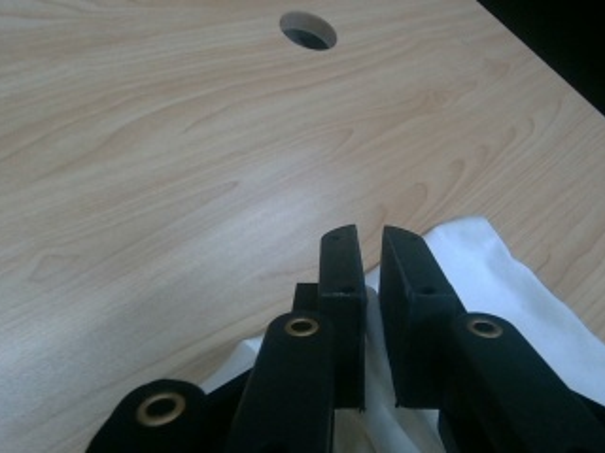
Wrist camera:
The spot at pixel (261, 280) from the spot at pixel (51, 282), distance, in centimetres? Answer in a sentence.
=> distance from the spot at pixel (261, 280) to the spot at pixel (51, 282) is roughly 10 centimetres
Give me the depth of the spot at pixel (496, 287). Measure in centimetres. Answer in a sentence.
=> Along the camera's viewing axis, the spot at pixel (496, 287) is 26 centimetres out.
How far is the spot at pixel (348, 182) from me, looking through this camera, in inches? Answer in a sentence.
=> The range from the camera to the spot at pixel (348, 182) is 11 inches.
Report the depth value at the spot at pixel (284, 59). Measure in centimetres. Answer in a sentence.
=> The spot at pixel (284, 59) sits 32 centimetres from the camera.
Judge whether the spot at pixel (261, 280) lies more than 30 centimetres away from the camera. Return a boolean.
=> False
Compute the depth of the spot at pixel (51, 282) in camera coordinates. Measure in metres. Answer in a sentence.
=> The camera sees the spot at pixel (51, 282) at a depth of 0.19 metres.
